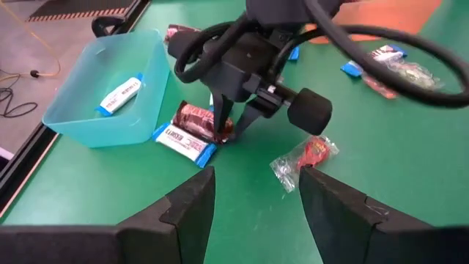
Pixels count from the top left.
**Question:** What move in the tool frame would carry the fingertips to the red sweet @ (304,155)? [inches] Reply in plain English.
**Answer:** The TCP reaches the red sweet @ (304,155) after a tool-frame translation of 2.6 inches to the right, 2.4 inches down and 5.9 inches forward.

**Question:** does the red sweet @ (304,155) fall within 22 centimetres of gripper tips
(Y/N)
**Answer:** Y

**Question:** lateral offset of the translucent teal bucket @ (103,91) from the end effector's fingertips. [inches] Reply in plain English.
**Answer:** Seen from the wrist camera, the translucent teal bucket @ (103,91) is offset from the fingertips by 9.4 inches to the left.

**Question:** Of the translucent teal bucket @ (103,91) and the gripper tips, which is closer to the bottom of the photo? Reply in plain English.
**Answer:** The gripper tips are closer to the bottom edge than the translucent teal bucket @ (103,91).

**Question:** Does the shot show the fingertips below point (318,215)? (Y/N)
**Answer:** N.

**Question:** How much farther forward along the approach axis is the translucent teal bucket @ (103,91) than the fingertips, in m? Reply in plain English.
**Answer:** The approach depth from the fingertips to the translucent teal bucket @ (103,91) is about 0.307 metres.

